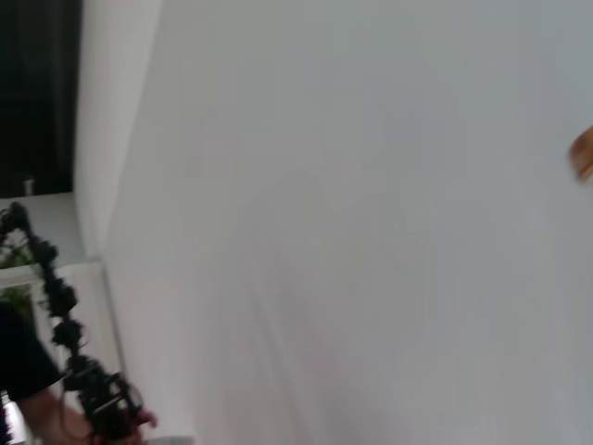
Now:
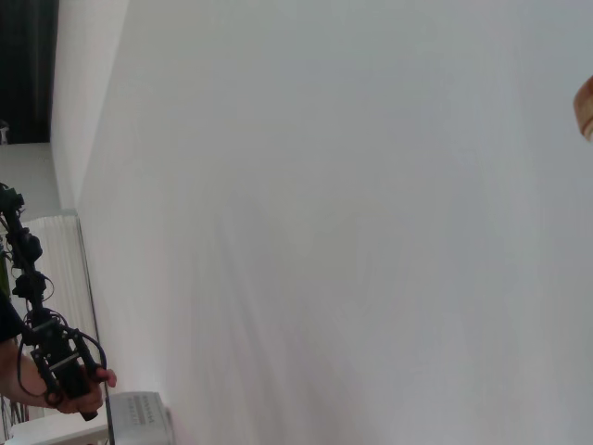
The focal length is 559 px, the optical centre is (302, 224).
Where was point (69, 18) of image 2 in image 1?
[91, 73]
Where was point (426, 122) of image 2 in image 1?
[445, 165]
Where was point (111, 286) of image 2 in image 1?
[139, 330]
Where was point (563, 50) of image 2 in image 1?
[571, 96]
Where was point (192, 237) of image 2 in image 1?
[219, 280]
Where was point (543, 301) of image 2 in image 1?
[570, 332]
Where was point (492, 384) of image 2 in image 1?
[526, 415]
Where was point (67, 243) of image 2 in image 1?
[93, 289]
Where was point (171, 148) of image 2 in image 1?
[196, 195]
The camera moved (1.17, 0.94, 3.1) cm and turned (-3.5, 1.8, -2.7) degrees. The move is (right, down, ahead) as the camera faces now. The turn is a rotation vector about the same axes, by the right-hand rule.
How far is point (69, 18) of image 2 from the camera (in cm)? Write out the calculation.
Match in image 1: (91, 73)
Lens distortion: small
With the camera's turn undone = (91, 73) rotated by (3.5, -1.8, 2.7) degrees = (75, 23)
Disparity in x = 75 − 69 = 6 px, too small to triangulate
Depth by eye ≈ 223.5 cm
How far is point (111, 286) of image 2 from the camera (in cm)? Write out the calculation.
Match in image 1: (139, 330)
Lens distortion: small
With the camera's turn undone = (139, 330) rotated by (3.5, -1.8, 2.7) degrees = (117, 288)
Disparity in x = 117 − 111 = 6 px, too small to triangulate
Depth by eye ≈ 201.5 cm
